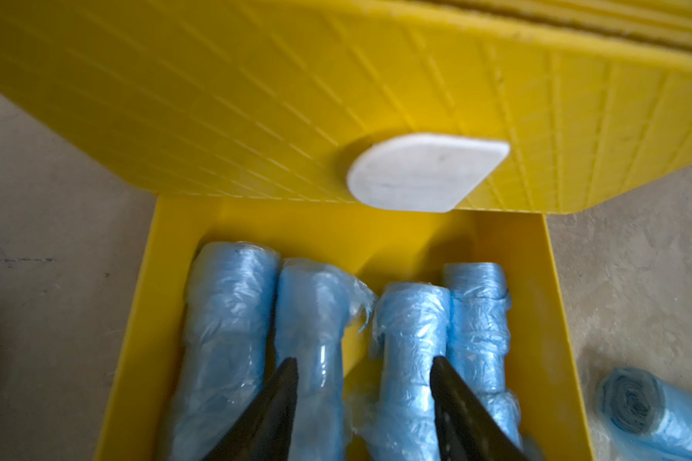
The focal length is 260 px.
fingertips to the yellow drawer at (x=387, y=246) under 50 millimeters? no
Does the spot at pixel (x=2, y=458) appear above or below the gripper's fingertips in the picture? below
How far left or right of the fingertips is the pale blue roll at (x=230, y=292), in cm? left by 6.5 centimeters
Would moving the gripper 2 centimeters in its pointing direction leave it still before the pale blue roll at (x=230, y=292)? yes
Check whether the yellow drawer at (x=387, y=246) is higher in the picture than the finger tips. yes
